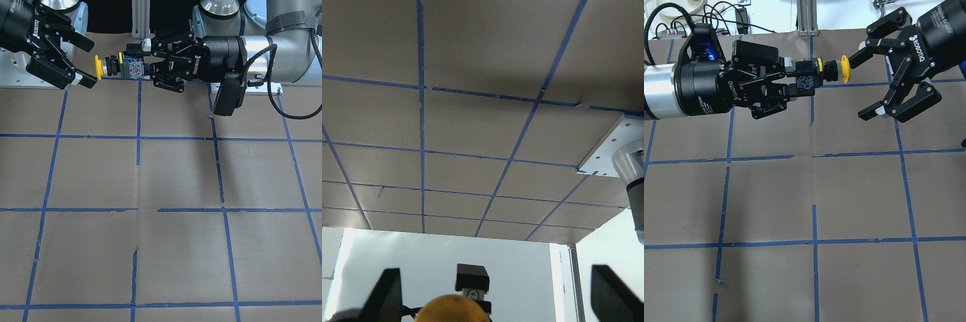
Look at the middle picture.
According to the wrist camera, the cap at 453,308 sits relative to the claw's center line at 60 millimetres down.
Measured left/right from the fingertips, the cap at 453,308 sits 25 millimetres left.
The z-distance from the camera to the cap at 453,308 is 232 millimetres.
